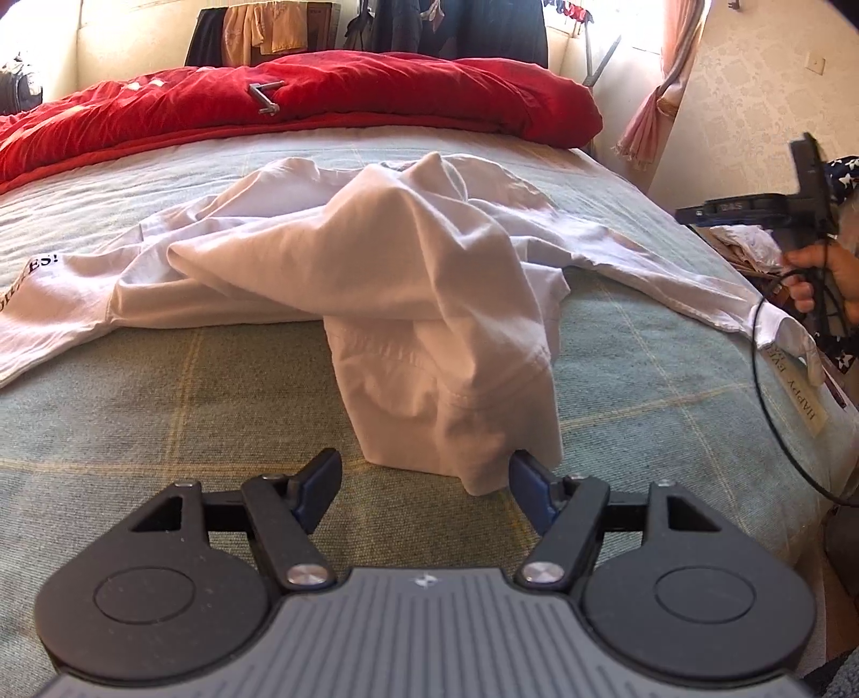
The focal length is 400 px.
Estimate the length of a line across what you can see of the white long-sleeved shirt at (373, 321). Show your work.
Physical size: about 12.2 cm
Endpoints: (351, 422), (410, 162)
Size in the image = sqrt((410 - 351)^2 + (422 - 162)^2) = 267 px
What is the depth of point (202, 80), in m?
0.57
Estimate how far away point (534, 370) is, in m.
0.15
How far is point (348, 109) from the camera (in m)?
0.65
